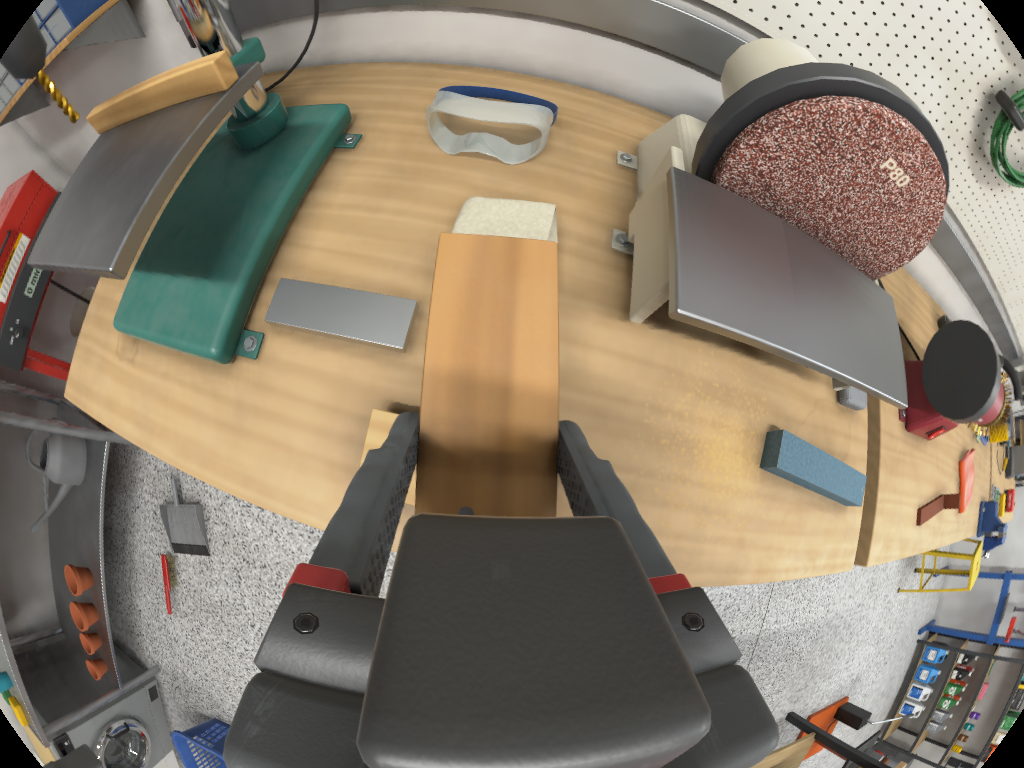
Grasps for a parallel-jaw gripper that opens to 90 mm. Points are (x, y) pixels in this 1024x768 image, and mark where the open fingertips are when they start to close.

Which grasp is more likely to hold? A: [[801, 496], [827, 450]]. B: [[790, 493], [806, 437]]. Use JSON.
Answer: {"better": "A", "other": "blocked"}

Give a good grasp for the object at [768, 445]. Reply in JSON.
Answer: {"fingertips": [[817, 505], [828, 449]]}

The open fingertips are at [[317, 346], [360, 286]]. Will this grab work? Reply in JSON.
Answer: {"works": true}

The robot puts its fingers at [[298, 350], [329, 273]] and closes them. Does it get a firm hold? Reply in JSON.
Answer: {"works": true}

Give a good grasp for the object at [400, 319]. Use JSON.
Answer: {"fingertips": [[327, 348], [350, 283]]}

